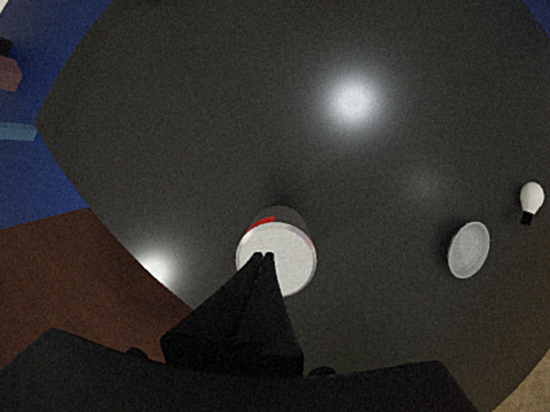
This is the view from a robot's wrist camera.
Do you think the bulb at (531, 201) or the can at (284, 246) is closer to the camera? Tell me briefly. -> The can, by the look of it.
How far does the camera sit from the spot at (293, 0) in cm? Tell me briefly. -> Looks like 27.0 cm.
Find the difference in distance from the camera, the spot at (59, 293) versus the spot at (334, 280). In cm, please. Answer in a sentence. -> I'd say 8.6 cm.
